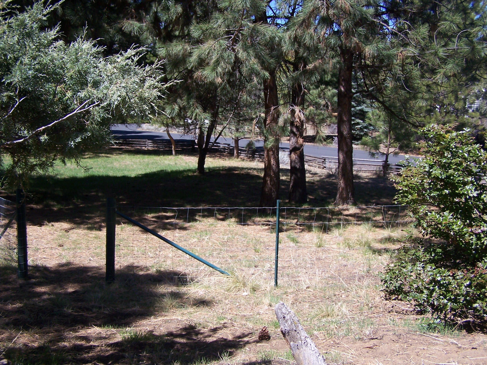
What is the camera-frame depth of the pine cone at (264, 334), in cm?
425.0
